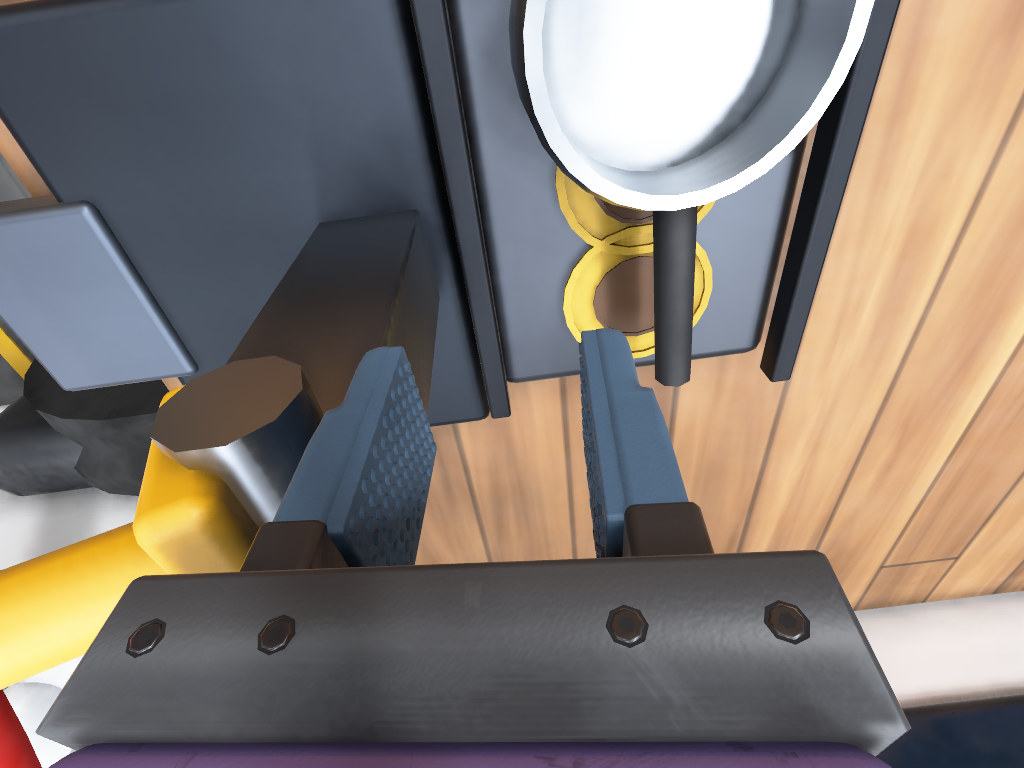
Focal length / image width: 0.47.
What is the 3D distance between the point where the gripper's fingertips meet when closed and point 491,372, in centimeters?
14.1

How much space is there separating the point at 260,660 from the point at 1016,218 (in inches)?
16.37

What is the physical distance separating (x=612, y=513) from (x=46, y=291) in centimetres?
30.6

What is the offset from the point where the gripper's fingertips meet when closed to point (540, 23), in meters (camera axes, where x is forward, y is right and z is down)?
(0.015, 0.011, -0.109)

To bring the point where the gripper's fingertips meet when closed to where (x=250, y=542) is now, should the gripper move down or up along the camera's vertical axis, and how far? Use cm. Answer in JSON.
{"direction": "down", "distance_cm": 3.0}

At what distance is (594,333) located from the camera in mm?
115

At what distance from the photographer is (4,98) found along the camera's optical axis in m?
0.201

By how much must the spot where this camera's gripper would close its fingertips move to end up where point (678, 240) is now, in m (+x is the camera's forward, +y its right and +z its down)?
(0.069, 0.070, -0.061)

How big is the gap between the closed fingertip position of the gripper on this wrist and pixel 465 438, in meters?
0.243

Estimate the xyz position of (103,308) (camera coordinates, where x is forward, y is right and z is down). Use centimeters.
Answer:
(25.5, -20.9, -3.9)

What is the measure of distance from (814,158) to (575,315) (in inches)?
5.08

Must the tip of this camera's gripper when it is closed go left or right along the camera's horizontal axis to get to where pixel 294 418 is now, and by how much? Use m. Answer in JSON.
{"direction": "left", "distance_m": 0.043}

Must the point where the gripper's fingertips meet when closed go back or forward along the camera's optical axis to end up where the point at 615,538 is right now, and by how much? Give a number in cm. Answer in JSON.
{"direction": "back", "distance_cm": 5.0}

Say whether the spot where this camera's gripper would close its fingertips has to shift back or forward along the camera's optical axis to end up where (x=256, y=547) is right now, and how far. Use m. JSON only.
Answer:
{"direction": "back", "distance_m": 0.052}

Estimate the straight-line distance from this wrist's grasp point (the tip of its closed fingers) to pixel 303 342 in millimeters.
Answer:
67

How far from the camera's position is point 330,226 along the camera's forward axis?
233mm

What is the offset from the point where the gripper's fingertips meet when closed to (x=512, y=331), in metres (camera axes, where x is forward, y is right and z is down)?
(0.147, 0.003, -0.032)

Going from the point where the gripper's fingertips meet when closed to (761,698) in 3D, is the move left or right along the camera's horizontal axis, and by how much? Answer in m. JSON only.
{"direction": "right", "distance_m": 0.028}

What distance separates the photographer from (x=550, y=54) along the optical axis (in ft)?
0.583

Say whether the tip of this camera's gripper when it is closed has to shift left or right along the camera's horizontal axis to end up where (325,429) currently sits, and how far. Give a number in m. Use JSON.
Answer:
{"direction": "left", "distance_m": 0.035}
